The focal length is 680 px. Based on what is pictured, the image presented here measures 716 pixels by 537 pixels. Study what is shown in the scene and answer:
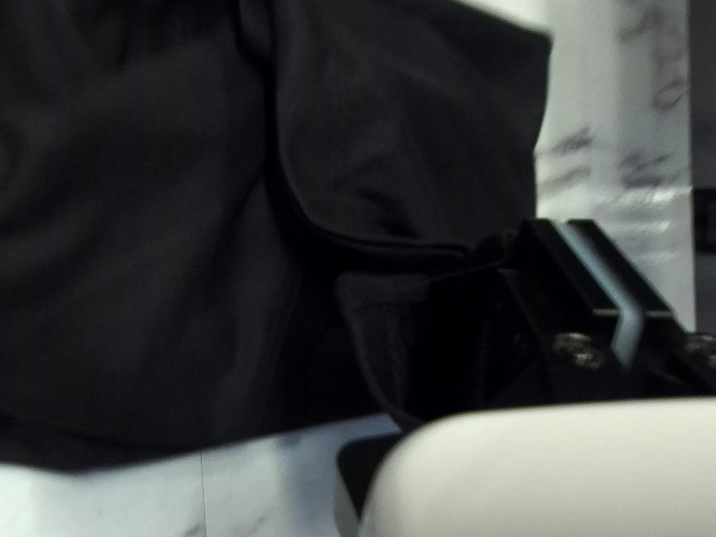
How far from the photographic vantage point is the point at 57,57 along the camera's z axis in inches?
7.60

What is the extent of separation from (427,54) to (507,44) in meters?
0.051

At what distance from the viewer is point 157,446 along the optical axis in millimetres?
227

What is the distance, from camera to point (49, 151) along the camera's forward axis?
0.183 metres

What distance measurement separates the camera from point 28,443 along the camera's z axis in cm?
20.3

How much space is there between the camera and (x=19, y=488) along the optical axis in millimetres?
207

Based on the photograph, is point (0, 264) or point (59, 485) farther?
point (59, 485)

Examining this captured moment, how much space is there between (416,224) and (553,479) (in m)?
0.206

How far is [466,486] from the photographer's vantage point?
0.243 ft

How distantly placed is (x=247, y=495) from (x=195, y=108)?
15.3cm

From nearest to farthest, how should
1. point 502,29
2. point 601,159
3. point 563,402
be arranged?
point 563,402 → point 502,29 → point 601,159

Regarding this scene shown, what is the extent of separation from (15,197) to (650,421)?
16.6 centimetres

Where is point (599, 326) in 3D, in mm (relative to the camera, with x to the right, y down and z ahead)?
(41, 10, 123)

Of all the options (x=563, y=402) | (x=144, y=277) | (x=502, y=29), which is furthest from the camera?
(x=502, y=29)

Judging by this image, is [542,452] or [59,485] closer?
[542,452]

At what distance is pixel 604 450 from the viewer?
79 millimetres

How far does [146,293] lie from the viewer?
211 mm

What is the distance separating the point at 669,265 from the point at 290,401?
0.389 m

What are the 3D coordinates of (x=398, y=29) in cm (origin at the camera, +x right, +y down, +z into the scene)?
(1.6, -10.0, 28.5)

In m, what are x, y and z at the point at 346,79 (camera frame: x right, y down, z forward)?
(-0.005, -0.071, 0.254)

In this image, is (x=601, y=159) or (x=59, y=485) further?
(x=601, y=159)

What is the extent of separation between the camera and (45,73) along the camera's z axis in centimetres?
19.1

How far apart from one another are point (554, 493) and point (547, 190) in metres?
0.371
